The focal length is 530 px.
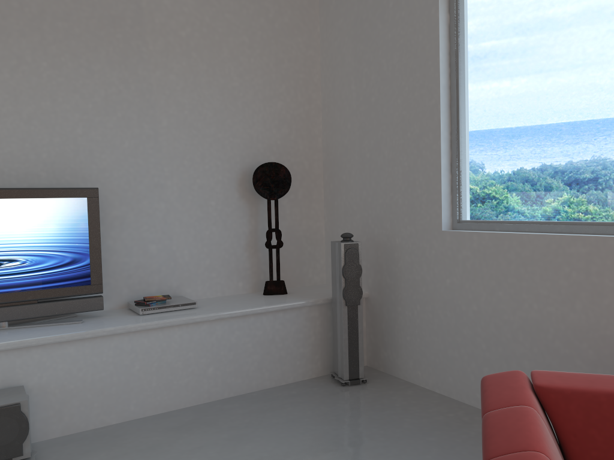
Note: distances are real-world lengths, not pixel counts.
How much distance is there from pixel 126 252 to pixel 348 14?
274cm

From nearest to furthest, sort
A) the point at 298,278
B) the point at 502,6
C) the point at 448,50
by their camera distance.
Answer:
the point at 502,6 → the point at 448,50 → the point at 298,278

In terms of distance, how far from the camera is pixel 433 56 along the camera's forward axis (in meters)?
3.80

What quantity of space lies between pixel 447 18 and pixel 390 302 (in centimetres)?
219

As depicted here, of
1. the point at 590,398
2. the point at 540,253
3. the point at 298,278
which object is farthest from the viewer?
the point at 298,278

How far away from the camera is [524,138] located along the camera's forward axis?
3.35 m

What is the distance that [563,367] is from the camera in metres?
3.06

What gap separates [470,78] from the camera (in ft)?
12.1

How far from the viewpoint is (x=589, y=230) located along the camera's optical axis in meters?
3.00

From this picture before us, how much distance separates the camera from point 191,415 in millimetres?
3601

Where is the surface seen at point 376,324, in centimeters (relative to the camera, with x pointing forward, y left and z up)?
(449, -58, -80)

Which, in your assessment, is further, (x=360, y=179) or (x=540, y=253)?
(x=360, y=179)

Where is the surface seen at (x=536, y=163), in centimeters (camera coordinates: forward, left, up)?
(329, -142, 41)

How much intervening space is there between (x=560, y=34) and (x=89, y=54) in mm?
3199

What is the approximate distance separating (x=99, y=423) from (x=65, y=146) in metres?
1.95

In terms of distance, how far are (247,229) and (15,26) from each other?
227 cm

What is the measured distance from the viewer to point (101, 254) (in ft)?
12.3

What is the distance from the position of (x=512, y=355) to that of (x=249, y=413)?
1773mm

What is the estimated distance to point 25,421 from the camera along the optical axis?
9.54 feet

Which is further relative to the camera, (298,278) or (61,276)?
(298,278)

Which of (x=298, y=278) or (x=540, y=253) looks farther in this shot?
(x=298, y=278)

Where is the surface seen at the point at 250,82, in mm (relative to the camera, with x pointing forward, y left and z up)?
(4621, 492, 1279)

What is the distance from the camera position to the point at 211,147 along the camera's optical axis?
4.44 metres
